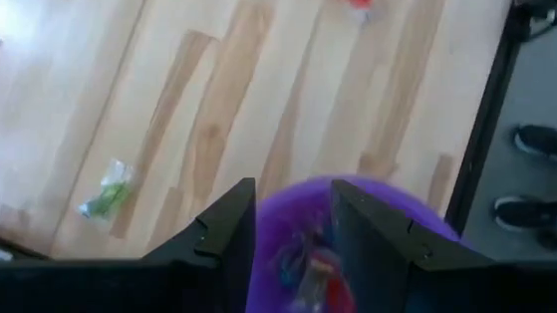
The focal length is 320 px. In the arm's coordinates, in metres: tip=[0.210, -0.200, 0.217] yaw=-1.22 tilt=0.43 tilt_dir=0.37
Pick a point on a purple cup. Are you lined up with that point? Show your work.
Purple cup: at (287, 204)
Spot straight below the gripper: (278, 172)
Gap right in the picture ≈ 0.001 m
Gap up in the picture ≈ -0.016 m
Picture right, in the arm's axes = (cos(yaw), sin(yaw)) = (cos(-1.22), sin(-1.22)) = (0.344, -0.939)
Picture up, in the arm's axes = (-sin(yaw), cos(yaw)) = (0.939, 0.344)
Move = gap right × picture right + gap up × picture up = 0.001 × (0.344, -0.939) + (-0.016) × (0.939, 0.344) = (-0.015, -0.006) m
Target = tip + move = (0.210, -0.200) + (-0.015, -0.006) = (0.195, -0.206) m
Distance to move = √((-0.015)² + (-0.006)²) = 0.016 m
Lined up (within 0.02 m)? 0.016 < 0.02, so yes
